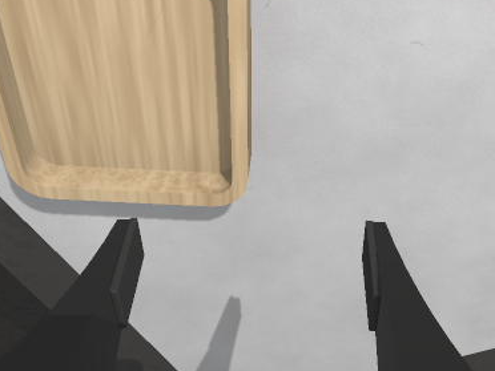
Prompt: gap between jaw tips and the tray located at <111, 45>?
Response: I'd put it at 4.1 in.

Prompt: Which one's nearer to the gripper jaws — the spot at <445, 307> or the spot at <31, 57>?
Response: My pick is the spot at <31, 57>.

